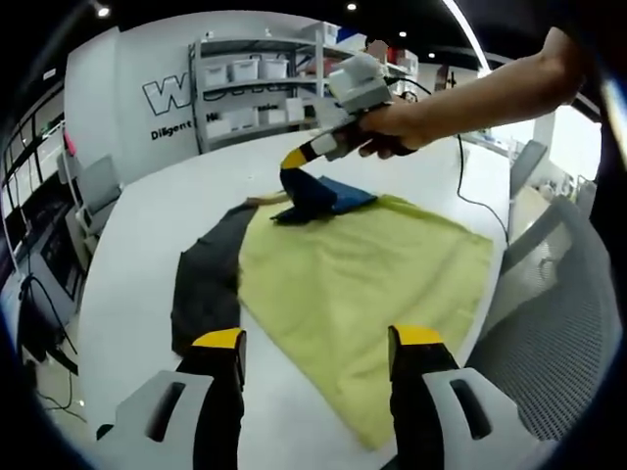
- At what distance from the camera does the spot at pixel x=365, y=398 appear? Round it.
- 13 cm
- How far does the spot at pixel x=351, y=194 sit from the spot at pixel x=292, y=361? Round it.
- 31 cm
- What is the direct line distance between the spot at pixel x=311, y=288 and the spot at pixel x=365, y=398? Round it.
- 13 cm
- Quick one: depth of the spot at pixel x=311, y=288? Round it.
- 23 cm
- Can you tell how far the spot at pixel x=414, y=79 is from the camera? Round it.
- 349 cm
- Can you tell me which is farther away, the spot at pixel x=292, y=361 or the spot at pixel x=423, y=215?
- the spot at pixel x=423, y=215
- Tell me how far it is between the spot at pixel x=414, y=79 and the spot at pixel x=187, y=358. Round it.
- 558 cm
